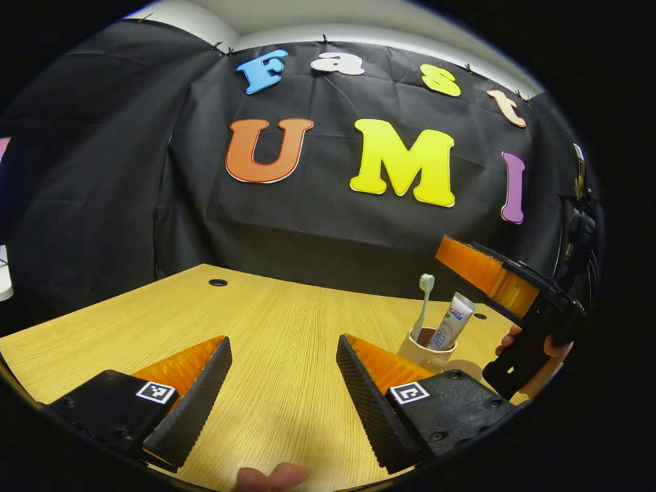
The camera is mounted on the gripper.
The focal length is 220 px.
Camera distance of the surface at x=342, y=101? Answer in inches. Its depth is about 24.9 in.
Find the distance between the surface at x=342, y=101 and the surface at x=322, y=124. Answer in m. 0.141 m
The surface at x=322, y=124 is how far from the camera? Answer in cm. Its depth is about 65.1 cm.
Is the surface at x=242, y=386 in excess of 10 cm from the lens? Yes.
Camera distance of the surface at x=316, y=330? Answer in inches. Approximately 15.0 in.
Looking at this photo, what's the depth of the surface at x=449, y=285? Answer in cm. The surface at x=449, y=285 sits about 69.8 cm away.
